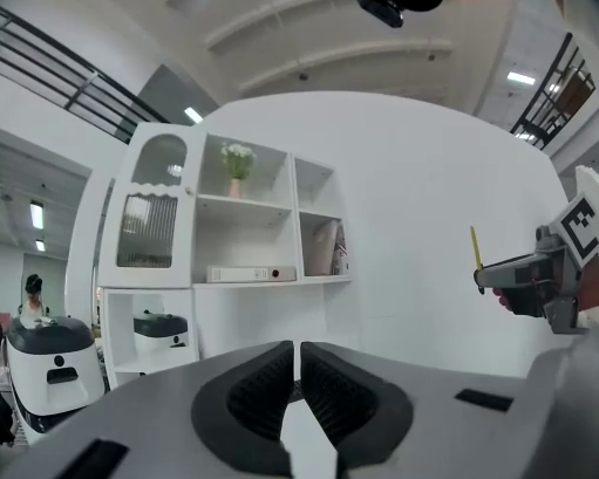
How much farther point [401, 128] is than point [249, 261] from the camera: 313 millimetres.
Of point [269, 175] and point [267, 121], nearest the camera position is point [269, 175].
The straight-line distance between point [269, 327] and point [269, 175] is 983 millimetres.
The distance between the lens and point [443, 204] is 918 millimetres.
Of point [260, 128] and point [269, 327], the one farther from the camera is point [260, 128].
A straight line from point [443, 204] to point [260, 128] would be 1708 millimetres long.
